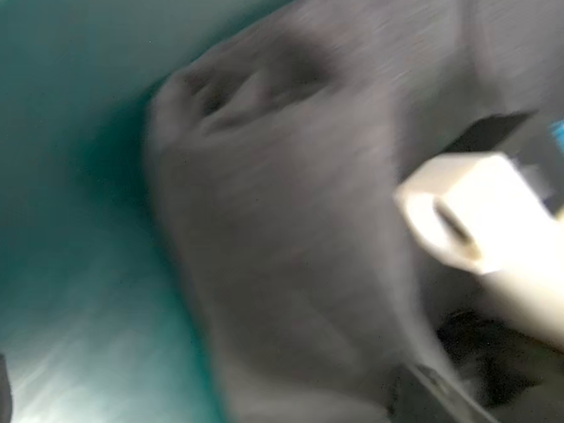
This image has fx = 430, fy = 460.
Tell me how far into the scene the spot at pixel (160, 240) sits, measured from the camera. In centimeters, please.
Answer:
Around 12.4cm.
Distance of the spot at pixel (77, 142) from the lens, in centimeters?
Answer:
The spot at pixel (77, 142) sits about 10.4cm away.
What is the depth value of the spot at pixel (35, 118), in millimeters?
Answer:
96mm, roughly.
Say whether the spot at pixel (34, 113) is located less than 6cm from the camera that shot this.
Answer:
No
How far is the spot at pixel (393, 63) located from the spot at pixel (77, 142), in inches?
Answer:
Best guess: 4.4in.
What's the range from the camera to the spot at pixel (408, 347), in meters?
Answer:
Depth: 0.110m.
